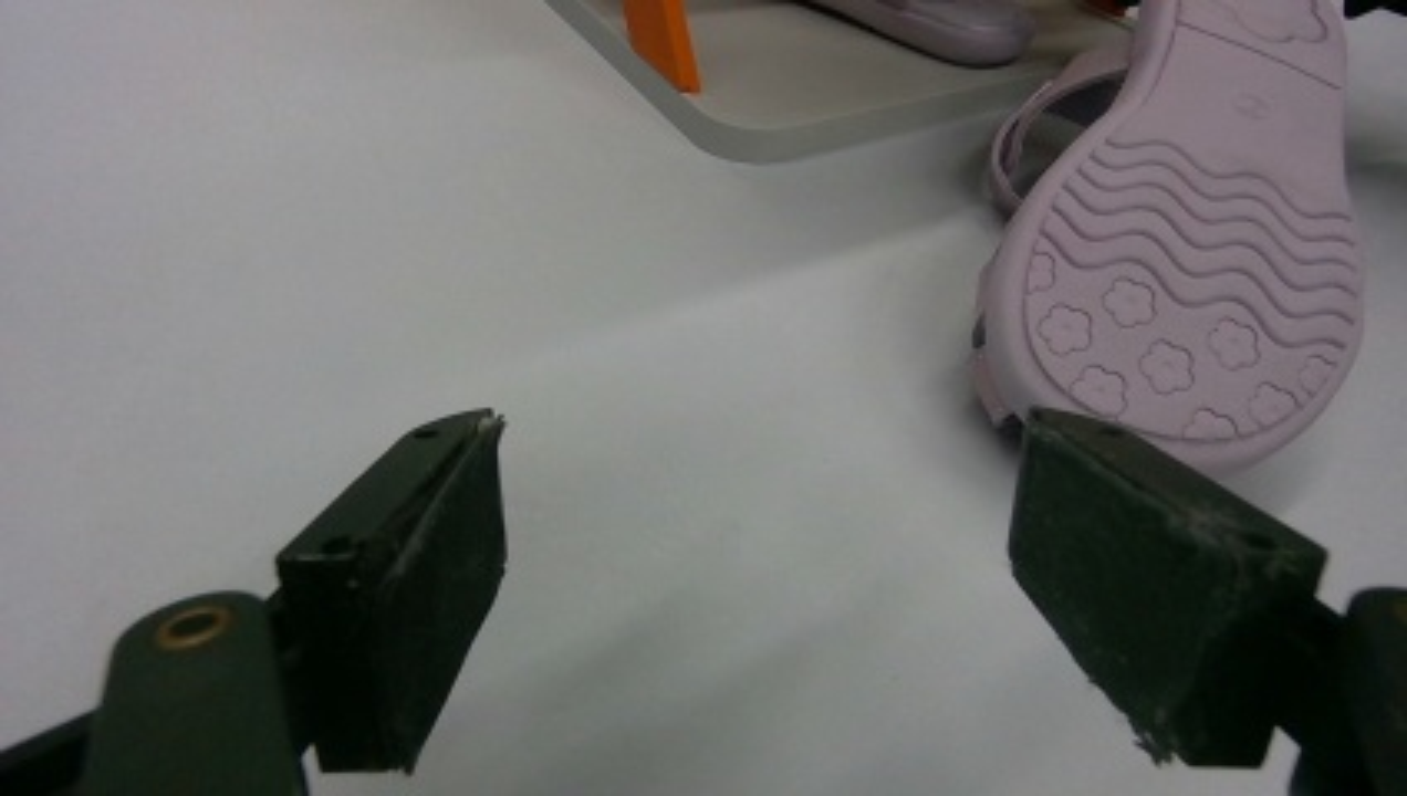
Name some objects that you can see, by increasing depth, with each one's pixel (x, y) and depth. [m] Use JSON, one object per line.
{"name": "pink sandal", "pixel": [1186, 276], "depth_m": 0.145}
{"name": "gray tray", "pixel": [781, 77], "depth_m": 0.264}

